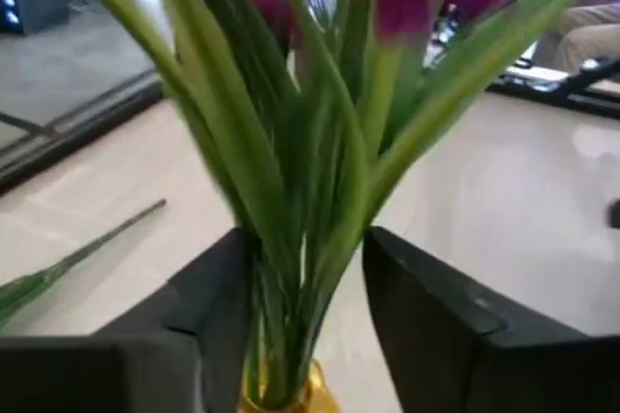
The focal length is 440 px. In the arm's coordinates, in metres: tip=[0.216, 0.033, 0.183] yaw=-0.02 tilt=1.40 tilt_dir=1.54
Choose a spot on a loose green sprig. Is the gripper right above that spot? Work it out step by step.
Loose green sprig: pixel (6, 297)
Spot straight below the gripper: (308, 248)
Offset right in the picture ≈ -0.174 m
Offset up in the picture ≈ 0.128 m, ignoring height (the point only appears below the landing spot because of the viewpoint)
Picture right, in the arm's axes = (cos(yaw), sin(yaw)) = (cos(-0.02), sin(-0.02)) = (1.000, -0.020)
Picture up, in the arm's axes = (-sin(yaw), cos(yaw)) = (0.020, 1.000)
Move = offset right × picture right + offset up × picture up = -0.174 × (1.000, -0.020) + 0.128 × (0.020, 1.000) = (-0.171, 0.131) m
Goal = tip + move = (0.216, 0.033) + (-0.171, 0.131) = (0.045, 0.164) m
Distance to move = √((-0.171)² + 0.131²) = 0.215 m
Lined up (within 0.02 m)? 0.215 ≥ 0.02, so no
